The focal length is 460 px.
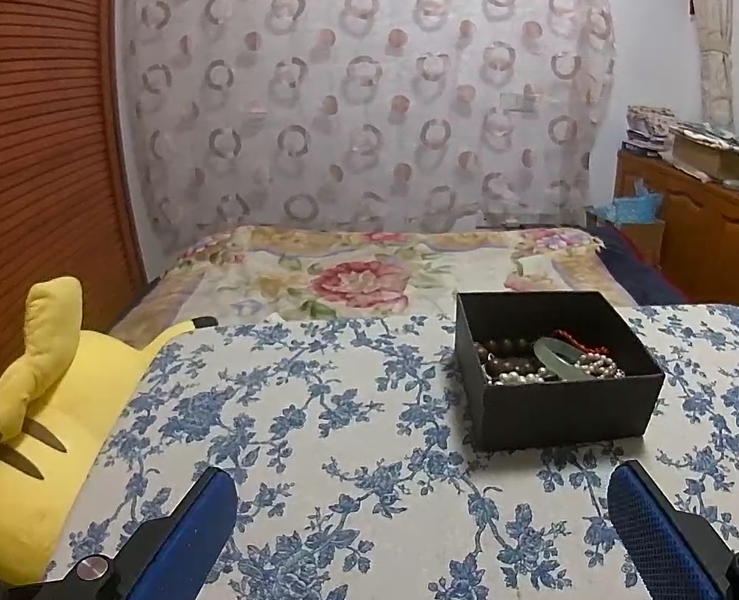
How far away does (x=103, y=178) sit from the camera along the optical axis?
1064mm

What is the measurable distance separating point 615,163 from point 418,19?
48.40 inches

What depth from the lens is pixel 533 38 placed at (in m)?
1.823

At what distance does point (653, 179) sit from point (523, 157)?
638mm

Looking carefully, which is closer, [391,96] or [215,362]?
[215,362]

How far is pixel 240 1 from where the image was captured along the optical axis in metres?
1.732

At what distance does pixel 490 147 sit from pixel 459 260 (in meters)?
1.005

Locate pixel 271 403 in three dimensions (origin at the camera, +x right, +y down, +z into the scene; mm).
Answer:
(-77, 80, 350)

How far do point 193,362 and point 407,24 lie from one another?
76.50 inches

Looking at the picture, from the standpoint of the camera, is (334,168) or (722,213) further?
(334,168)

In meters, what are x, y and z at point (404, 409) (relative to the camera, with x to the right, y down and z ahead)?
(0.026, 0.081, 0.337)

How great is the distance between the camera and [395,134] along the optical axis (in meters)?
2.041

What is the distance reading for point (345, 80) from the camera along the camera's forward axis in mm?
1925

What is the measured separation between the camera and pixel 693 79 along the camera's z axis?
5.764ft

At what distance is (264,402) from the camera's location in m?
0.353

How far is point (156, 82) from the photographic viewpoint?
1854mm

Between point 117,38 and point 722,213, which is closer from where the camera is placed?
point 722,213
